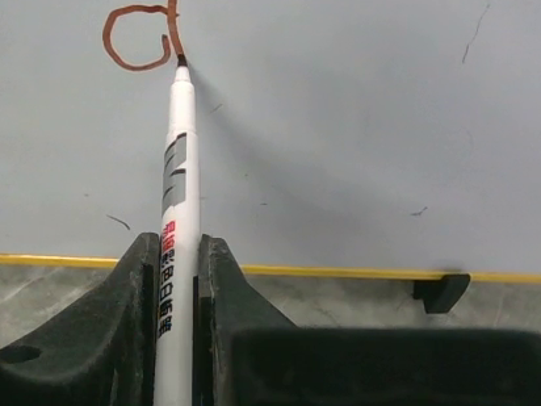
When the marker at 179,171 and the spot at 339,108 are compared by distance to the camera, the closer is the marker at 179,171.
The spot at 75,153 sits 8.2 inches from the camera.
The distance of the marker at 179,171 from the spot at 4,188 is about 4.3 inches.
